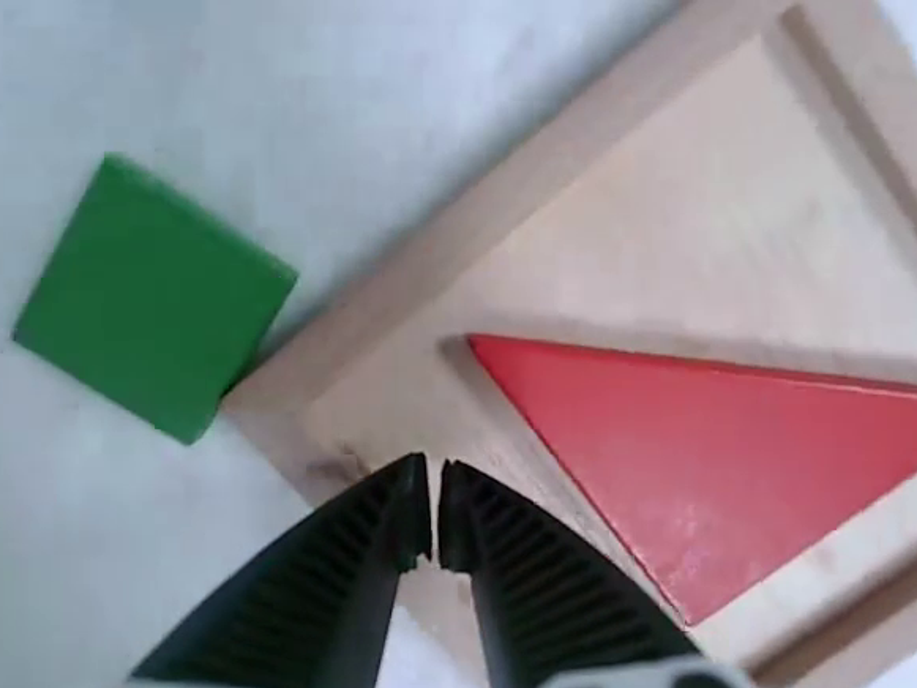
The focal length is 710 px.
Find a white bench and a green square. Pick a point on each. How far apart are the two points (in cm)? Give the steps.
White bench: pixel (48, 598), depth ~ 14.0 cm
Green square: pixel (150, 295), depth ~ 12.6 cm
Difference in the image plane ~ 6.4 cm
Depth difference = 14.0 - 12.6 = 1.4 cm
Distance = sqrt(difference in the image plane**2 + depth difference**2) = sqrt(6.4**2 + 1.4**2) = 6.6 cm
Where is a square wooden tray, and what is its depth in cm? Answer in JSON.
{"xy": [491, 221], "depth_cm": 12.4}
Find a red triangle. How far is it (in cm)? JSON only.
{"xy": [728, 475], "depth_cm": 13.4}
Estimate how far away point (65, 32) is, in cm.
11.5
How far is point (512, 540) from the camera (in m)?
0.106
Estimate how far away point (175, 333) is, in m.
0.127
